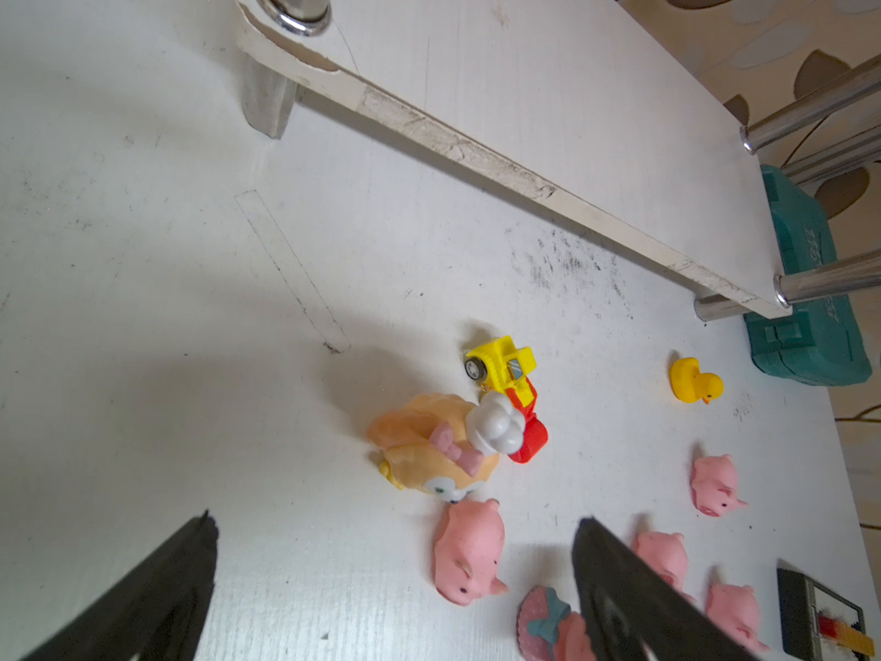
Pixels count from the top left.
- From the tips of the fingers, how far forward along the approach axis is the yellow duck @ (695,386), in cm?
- 20.8 cm.
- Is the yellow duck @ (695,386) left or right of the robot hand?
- Right.
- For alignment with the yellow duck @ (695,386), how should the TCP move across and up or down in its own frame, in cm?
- Right: 26.7 cm, then down: 10.3 cm.
